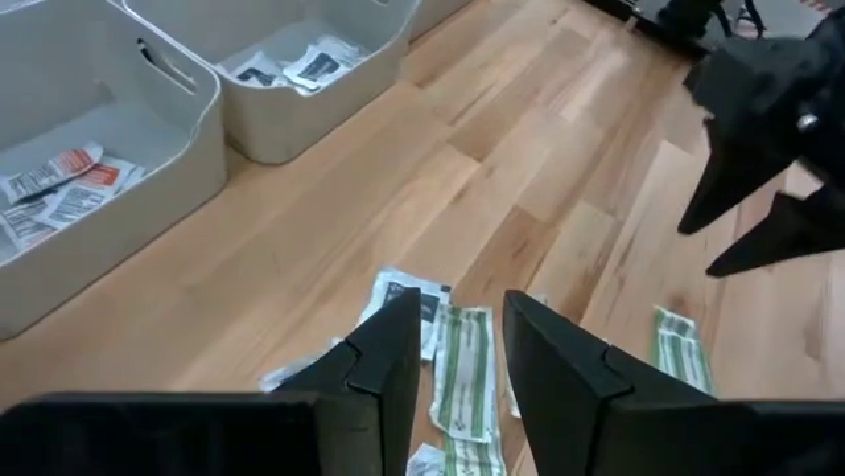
Prompt: Give the vertical distance between the gripper's pointing direction and the green strip located at <453, 317> in the hand-mounted camera view. A rough figure will do. Reply in plain English.
Response: Jog 4 inches down.

Prompt: Give the vertical distance between the gripper's pointing direction and the green-white strip located at <679, 356> in the hand-mounted camera view. A rough figure will do. Reply in plain English.
Response: Jog 5 inches down.

Prompt: What is the projected distance from the fingertips to the green-white strip located at <679, 356> along the approach direction? A rough figure will do. Reply in plain English.
Response: 6 inches from the fingertips.

